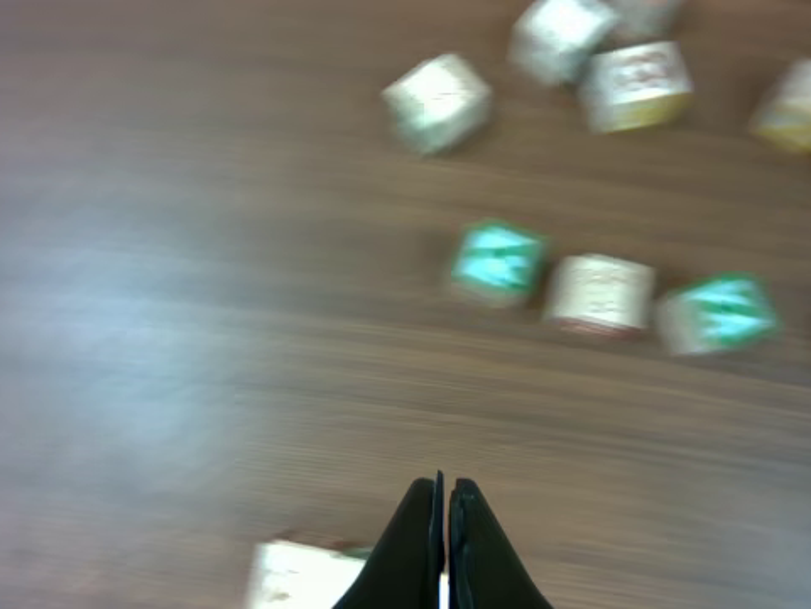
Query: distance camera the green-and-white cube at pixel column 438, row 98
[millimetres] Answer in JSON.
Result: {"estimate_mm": 278}
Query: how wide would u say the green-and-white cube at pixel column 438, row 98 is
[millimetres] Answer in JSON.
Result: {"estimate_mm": 44}
